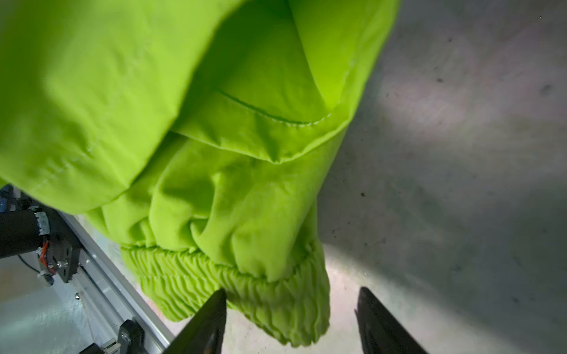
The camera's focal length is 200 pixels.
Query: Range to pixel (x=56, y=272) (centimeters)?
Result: 31cm, roughly.
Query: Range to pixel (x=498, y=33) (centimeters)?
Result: 10cm, roughly.
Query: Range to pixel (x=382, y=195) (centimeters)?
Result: 12cm, roughly.
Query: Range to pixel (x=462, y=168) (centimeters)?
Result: 10cm, roughly.
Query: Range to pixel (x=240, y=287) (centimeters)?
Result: 9cm, roughly.
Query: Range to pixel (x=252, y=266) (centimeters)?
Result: 9cm, roughly.
